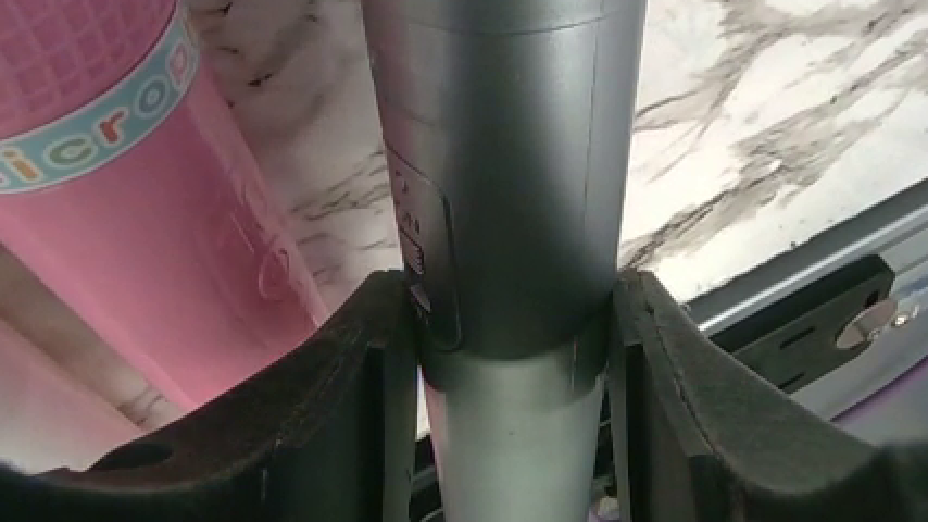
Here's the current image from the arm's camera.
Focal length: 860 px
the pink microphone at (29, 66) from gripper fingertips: 0.087 m.
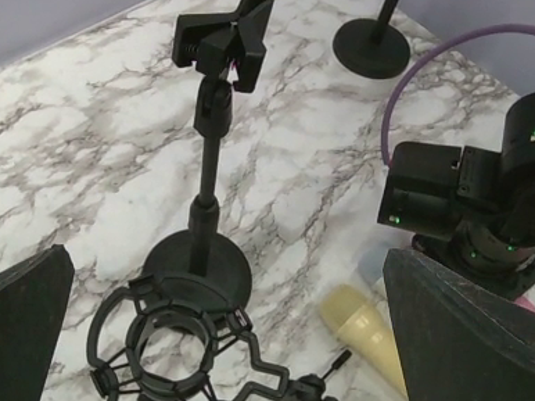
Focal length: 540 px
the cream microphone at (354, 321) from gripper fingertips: 0.373 m.
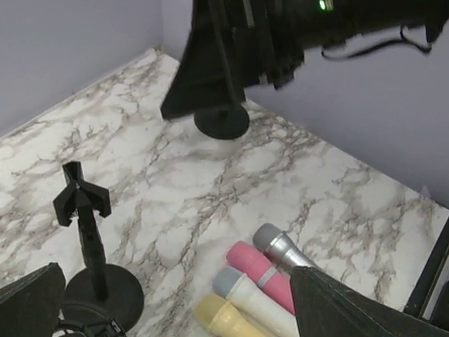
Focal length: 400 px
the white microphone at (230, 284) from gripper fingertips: 0.388 m.
